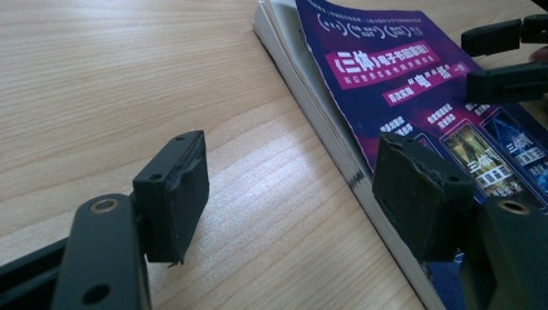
Prompt: Camera distance of point (450, 153)?
Response: Point (450, 153) sits about 16.6 cm away.

Prompt: Camera distance of point (181, 182)?
Response: Point (181, 182) sits about 7.6 cm away.

Prompt: Camera distance of point (266, 75)?
Response: Point (266, 75) sits about 17.3 cm away.

Prompt: Camera distance of point (513, 138)?
Response: Point (513, 138) sits about 19.1 cm away.

Prompt: Camera distance of point (459, 125)?
Response: Point (459, 125) sits about 18.2 cm away.

Prompt: Camera distance of point (358, 160)?
Response: Point (358, 160) sits about 13.9 cm away.

Prompt: Depth reading at point (292, 17)?
Response: Its depth is about 16.8 cm.

Prompt: What is the Euclidean distance between point (450, 153) and point (513, 138)?
Response: About 6.5 cm, straight-line.

